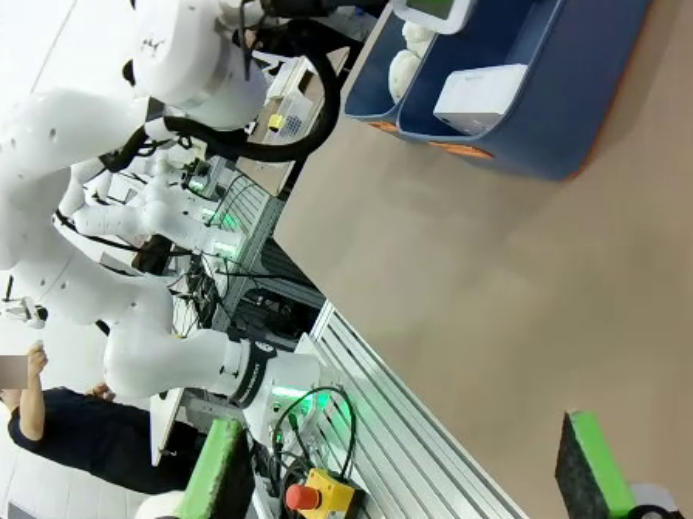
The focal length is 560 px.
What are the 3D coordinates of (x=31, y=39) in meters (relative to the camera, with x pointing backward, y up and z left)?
(-4.361, 2.045, 2.929)

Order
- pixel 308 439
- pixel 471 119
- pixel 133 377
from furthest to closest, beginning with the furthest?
pixel 308 439
pixel 133 377
pixel 471 119

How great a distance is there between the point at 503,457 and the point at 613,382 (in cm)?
10.8

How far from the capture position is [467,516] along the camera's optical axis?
595mm

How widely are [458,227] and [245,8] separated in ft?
1.012

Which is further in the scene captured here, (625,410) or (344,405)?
(344,405)

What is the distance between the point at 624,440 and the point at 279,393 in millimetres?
791

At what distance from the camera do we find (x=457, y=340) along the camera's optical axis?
0.502 m

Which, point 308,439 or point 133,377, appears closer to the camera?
point 133,377

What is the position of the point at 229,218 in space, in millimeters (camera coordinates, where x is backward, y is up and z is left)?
(-2737, 204, 578)

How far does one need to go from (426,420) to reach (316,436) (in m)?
0.320

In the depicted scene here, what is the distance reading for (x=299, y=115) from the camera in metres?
2.070

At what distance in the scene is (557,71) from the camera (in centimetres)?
39.3

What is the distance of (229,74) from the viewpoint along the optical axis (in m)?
0.548

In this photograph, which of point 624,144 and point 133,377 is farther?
point 133,377

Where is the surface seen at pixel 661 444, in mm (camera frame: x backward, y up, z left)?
(-283, -109, -185)

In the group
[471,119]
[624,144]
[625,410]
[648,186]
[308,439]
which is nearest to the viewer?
[625,410]

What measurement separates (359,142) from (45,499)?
3881 mm

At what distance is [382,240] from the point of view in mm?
712

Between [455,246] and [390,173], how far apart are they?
9.43 inches

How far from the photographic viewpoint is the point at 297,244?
101.6 cm

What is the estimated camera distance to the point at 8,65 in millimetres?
4307

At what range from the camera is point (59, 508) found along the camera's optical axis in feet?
11.382
